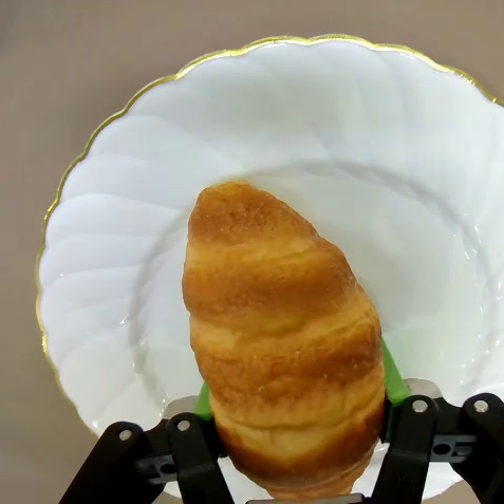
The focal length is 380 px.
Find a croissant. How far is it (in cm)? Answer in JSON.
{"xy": [284, 323], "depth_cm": 10.1}
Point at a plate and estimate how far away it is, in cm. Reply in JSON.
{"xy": [409, 166], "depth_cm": 11.3}
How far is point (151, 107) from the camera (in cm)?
10.6
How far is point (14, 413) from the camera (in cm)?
17.9
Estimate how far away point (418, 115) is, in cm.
10.4
